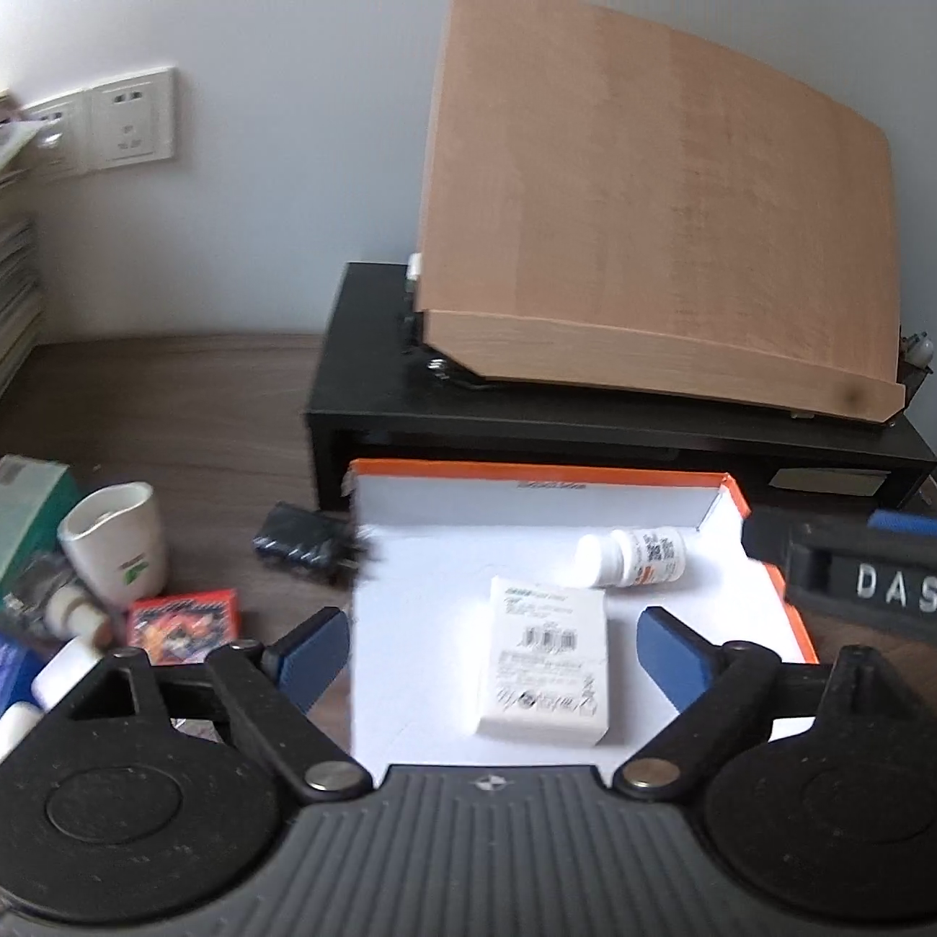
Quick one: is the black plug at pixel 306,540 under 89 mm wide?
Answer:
Yep
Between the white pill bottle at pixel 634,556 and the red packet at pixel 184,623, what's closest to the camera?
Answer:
red packet
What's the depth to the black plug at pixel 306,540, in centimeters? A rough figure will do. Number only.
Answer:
27
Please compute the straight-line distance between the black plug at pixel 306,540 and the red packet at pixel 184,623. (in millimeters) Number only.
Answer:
78
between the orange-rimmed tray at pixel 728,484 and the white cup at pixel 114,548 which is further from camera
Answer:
orange-rimmed tray
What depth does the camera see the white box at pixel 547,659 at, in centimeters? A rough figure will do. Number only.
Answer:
23
